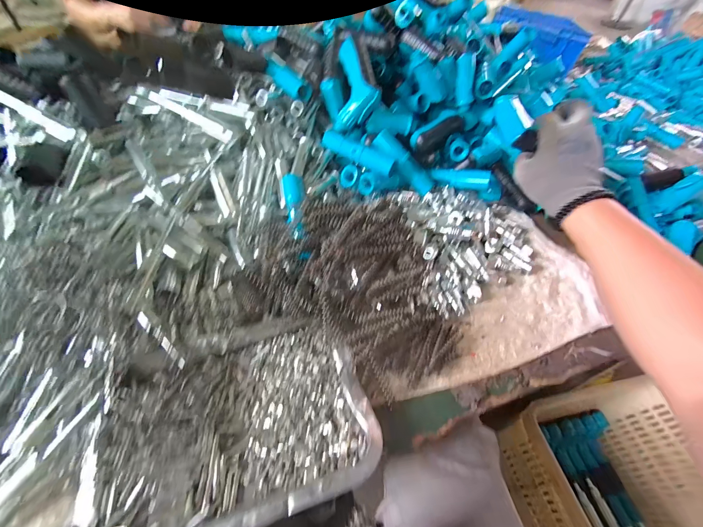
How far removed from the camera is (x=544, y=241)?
1.697 feet

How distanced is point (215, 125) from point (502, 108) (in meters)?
0.41

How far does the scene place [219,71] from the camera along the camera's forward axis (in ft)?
1.58

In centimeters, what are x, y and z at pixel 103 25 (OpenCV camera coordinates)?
(-81.8, -78.3, 100.2)

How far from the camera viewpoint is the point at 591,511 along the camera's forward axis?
2.330 ft

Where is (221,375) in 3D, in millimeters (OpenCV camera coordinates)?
(-142, 123, 333)

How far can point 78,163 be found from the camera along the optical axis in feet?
1.24

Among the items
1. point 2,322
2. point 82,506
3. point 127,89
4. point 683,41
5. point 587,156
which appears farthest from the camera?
point 683,41

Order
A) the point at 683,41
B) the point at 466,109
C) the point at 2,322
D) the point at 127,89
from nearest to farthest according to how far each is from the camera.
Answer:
the point at 2,322 < the point at 127,89 < the point at 466,109 < the point at 683,41

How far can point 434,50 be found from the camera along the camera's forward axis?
51.5cm

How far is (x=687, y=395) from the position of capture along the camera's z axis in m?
0.27

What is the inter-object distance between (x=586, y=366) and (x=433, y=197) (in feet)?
1.02

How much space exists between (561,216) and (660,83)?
1.17m

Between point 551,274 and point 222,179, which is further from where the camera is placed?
point 551,274

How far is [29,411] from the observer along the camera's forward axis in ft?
0.92

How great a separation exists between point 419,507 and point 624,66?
1619mm

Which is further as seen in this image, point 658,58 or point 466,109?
point 658,58

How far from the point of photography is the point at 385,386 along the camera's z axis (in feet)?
1.08

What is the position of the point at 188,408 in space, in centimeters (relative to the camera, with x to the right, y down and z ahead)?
(-15.9, 14.2, 29.7)

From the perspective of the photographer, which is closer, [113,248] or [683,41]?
[113,248]

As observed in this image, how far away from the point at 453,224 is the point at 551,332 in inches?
7.76

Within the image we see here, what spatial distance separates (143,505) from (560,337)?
19.33 inches

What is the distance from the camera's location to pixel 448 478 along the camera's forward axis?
14.69 inches
